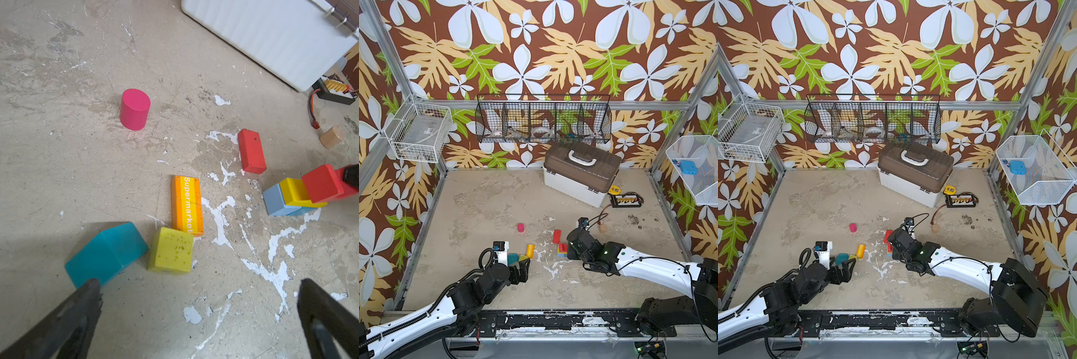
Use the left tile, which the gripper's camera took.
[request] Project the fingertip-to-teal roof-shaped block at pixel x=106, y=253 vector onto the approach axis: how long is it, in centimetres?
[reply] 4.7 cm
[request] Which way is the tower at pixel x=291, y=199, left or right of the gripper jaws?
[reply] right
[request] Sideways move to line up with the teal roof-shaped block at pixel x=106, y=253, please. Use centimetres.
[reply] left: 6.6 cm
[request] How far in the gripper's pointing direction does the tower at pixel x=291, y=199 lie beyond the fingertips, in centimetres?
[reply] 13.1 cm
